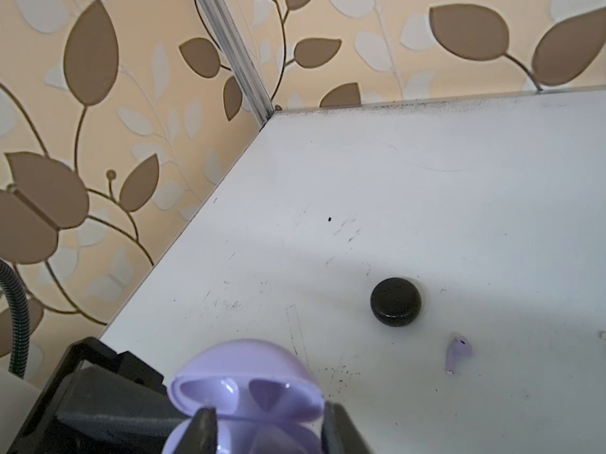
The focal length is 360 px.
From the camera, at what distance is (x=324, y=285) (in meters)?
0.438

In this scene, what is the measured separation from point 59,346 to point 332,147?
547 millimetres

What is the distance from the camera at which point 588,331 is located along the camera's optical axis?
0.315m

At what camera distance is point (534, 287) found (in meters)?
0.352

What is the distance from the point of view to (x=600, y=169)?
1.338ft

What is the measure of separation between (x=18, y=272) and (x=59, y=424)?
481mm

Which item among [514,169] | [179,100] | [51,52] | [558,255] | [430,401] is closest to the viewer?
[430,401]

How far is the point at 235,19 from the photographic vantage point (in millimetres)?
697

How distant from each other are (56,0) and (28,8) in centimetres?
4.2

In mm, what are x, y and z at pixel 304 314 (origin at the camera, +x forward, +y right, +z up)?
(422, 0, -96)

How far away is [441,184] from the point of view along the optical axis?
472 millimetres

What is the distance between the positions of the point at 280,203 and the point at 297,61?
0.299 meters

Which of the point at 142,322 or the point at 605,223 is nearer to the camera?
the point at 605,223

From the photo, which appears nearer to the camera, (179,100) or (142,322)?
(142,322)

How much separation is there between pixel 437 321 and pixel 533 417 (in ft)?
0.320

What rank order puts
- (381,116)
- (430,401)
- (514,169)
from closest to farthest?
1. (430,401)
2. (514,169)
3. (381,116)

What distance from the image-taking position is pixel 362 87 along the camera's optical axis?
0.672 metres

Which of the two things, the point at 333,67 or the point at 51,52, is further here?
the point at 333,67

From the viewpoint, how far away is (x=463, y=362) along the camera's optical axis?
1.088 ft

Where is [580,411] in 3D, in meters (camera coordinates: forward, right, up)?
(0.284, 0.199, -0.126)

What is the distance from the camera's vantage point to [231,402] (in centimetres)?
10.8

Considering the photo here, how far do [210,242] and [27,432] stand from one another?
44.5 centimetres

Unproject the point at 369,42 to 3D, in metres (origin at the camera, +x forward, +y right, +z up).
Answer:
(0.604, 0.107, 0.289)
